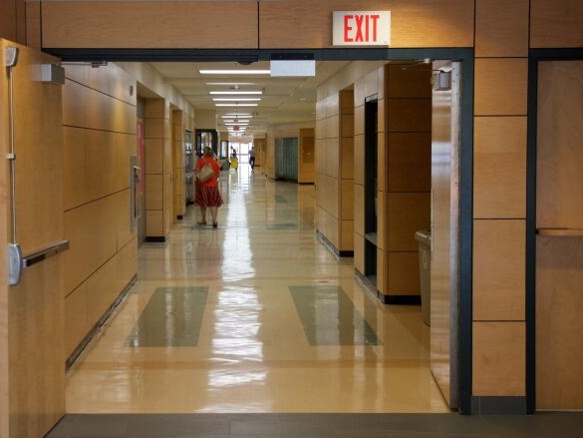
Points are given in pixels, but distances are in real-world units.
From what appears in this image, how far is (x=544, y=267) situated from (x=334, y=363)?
186 centimetres

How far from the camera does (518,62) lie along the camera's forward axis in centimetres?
487

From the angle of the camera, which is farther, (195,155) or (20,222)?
(195,155)

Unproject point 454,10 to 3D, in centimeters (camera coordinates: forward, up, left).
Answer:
(482, 123, -96)

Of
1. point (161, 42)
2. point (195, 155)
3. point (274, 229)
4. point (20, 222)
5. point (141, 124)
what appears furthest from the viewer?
point (195, 155)

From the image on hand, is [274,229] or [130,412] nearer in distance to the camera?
[130,412]

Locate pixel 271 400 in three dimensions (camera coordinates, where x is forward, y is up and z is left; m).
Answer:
(5.27, -1.18, 0.13)

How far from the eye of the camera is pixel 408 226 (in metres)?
8.50

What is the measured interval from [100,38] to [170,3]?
1.52 ft

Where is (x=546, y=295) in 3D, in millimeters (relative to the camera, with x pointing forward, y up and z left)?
(5035, -472, -1567)

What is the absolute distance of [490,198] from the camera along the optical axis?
194 inches

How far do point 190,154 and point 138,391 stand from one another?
16.1 m

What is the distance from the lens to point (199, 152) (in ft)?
80.6

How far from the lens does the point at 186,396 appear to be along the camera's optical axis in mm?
5325

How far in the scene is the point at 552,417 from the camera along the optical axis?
16.3 feet

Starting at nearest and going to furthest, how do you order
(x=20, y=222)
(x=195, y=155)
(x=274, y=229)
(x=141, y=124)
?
(x=20, y=222) < (x=141, y=124) < (x=274, y=229) < (x=195, y=155)

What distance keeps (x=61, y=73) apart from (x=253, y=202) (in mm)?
19805

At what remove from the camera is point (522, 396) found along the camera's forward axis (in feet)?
16.4

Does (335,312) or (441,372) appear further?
(335,312)

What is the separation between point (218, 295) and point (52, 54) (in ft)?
15.3

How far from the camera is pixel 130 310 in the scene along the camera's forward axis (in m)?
8.10

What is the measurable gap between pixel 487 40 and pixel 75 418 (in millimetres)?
3373

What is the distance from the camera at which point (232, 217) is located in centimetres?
1892
